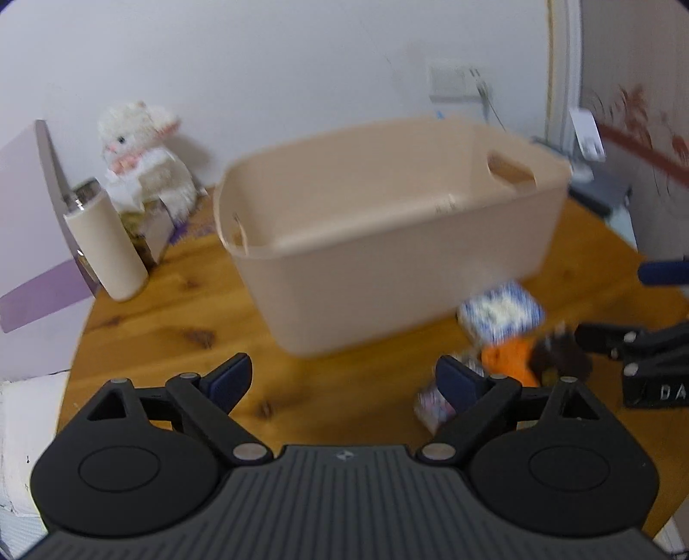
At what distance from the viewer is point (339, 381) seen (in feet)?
0.795

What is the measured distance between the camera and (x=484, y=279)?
0.249 meters

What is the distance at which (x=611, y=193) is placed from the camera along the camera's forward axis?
1.636 feet

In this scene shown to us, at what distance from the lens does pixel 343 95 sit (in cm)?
55.7

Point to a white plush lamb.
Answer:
(142, 164)

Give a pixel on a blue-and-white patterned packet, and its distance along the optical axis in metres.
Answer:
[500,312], 0.241 metres

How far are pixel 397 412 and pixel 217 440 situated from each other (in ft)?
0.582

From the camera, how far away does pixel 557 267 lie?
303 mm

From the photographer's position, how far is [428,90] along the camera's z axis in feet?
1.934

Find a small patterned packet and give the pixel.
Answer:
(431, 403)

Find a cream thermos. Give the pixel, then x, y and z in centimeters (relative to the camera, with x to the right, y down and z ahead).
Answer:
(106, 246), at (-28.8, -4.0, 30.6)

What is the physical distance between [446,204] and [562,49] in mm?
693

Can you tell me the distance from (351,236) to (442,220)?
59mm

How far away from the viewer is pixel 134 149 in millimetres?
401

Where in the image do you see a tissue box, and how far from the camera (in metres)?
(149, 228), 0.392 metres

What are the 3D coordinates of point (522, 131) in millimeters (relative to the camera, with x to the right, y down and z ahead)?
(479, -403, 709)

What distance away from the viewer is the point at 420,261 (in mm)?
207

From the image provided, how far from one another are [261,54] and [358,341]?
20.80 inches

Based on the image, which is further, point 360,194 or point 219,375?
point 360,194

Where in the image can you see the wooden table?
(172, 328)

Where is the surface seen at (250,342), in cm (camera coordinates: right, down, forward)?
(-8.7, 5.8, 28.2)

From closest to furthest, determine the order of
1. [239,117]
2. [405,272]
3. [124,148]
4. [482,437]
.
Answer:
1. [482,437]
2. [405,272]
3. [124,148]
4. [239,117]

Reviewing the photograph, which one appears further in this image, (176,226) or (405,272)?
(176,226)
